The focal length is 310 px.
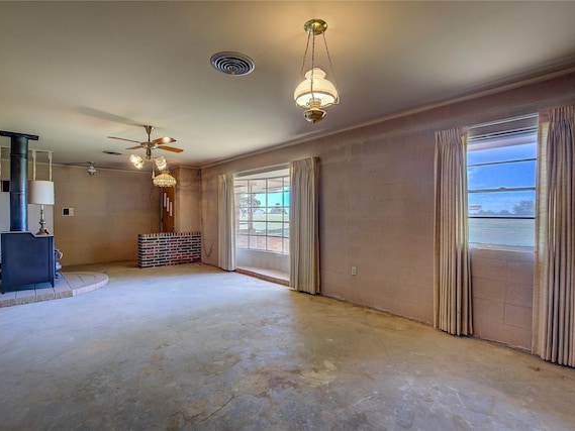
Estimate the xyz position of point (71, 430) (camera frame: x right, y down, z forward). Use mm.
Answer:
(-1312, 1305, 1854)

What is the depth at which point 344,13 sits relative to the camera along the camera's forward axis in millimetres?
1884

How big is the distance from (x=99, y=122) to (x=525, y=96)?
4877 mm

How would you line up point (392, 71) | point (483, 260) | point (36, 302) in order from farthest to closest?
point (36, 302) → point (483, 260) → point (392, 71)

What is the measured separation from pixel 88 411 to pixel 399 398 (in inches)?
83.8

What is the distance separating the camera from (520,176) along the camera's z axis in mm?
3009

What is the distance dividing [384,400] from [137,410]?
1688mm

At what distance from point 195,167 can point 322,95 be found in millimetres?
6697

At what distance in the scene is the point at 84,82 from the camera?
2827 millimetres

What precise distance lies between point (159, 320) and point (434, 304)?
3.25 meters

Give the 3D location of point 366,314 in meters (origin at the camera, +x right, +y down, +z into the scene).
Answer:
(1.01, 1.27, 3.93)

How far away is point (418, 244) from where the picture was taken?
365 cm

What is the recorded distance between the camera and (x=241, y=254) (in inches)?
298

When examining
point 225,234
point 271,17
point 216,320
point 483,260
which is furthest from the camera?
point 225,234

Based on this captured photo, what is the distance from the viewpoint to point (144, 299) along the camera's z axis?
4.63 metres

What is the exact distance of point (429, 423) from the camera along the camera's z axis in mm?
1915

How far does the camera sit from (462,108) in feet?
10.8

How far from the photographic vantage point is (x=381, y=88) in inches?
119

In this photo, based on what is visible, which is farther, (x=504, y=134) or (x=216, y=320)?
(x=216, y=320)

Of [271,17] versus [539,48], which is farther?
[539,48]

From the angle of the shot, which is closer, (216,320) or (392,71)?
(392,71)

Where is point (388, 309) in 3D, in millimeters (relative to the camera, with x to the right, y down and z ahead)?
(1310, 1221, 3965)

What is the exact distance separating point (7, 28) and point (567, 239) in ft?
14.8
